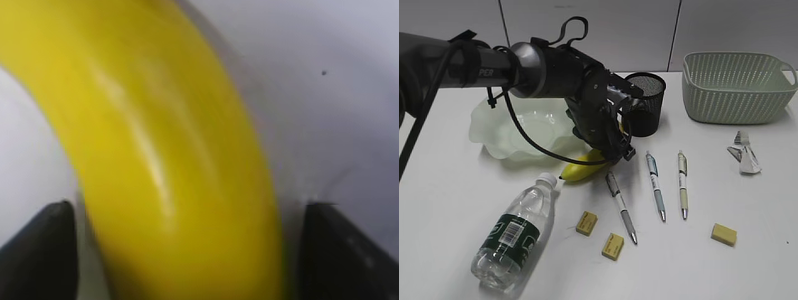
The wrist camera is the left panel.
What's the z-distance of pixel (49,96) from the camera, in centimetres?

10.3 centimetres

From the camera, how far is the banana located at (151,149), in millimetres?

95 millimetres

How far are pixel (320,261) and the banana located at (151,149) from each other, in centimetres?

3.9 centimetres

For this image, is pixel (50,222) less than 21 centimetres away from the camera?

yes

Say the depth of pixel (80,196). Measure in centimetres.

13.3 centimetres

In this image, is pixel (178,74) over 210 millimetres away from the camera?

no

